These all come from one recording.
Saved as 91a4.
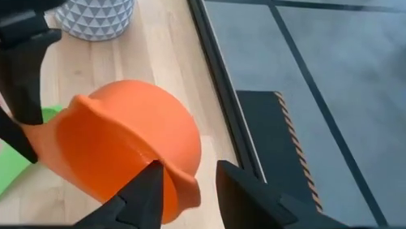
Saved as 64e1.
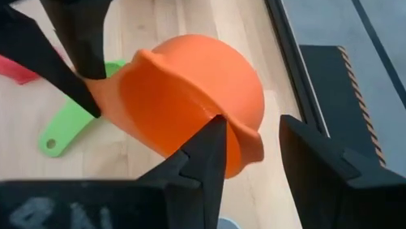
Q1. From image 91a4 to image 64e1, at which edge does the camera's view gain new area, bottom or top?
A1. bottom

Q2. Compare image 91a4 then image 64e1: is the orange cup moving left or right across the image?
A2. right

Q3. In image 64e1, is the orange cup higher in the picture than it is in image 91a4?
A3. yes

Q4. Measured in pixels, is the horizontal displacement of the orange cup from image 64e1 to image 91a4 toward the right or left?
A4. left

